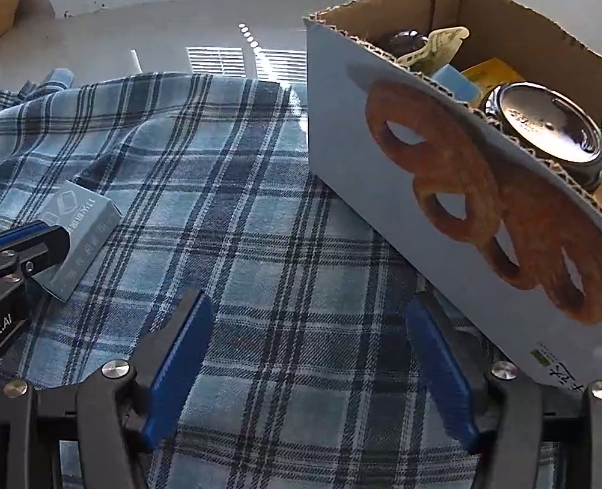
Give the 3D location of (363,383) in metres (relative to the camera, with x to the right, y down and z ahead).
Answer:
(0.026, 0.061, 0.151)

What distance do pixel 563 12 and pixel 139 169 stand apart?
0.49 metres

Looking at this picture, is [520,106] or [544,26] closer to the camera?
[520,106]

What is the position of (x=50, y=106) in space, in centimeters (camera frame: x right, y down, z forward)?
(-21.1, -10.8, 24.1)

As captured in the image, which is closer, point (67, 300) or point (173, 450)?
point (173, 450)

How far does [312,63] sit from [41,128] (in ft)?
0.82

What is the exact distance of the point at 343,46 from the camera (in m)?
0.12

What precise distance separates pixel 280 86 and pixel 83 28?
0.38 meters

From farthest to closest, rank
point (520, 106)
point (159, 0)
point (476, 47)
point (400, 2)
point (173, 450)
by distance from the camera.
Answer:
1. point (159, 0)
2. point (476, 47)
3. point (400, 2)
4. point (173, 450)
5. point (520, 106)

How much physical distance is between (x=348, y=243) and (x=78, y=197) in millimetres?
157

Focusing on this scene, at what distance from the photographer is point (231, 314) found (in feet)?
0.56

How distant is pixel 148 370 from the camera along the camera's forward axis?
0.251 ft

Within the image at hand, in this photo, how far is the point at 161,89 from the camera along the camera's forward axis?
0.817 ft

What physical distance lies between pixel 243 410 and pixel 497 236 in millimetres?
121

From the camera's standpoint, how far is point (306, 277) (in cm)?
18.0

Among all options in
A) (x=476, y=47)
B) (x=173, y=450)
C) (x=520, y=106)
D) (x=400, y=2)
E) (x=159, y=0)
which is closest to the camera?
(x=520, y=106)

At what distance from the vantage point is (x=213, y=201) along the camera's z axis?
0.21 m

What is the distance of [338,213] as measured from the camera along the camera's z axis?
199 millimetres

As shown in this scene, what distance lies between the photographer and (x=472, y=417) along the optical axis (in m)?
0.07

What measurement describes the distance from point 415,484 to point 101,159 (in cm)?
25.9

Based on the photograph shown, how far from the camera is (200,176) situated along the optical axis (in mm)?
218

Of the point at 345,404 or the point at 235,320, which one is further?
the point at 235,320

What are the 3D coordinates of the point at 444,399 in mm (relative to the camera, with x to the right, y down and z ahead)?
(35, 39, 81)
